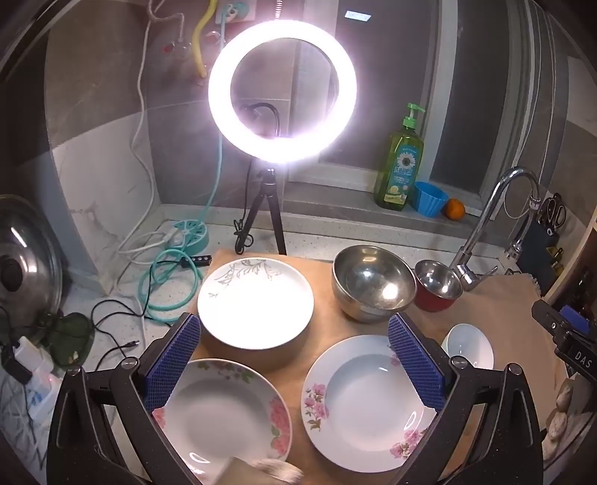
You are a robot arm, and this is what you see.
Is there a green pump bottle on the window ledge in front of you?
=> Yes, a green pump bottle is standing on the ledge.
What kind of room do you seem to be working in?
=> A kitchen
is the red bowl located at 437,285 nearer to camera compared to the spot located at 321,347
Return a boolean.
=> False
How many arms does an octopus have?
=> An octopus has eight arms.
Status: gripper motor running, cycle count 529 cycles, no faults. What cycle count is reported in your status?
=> The reported cycle count is 529 cycles.
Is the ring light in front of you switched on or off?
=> Switched on
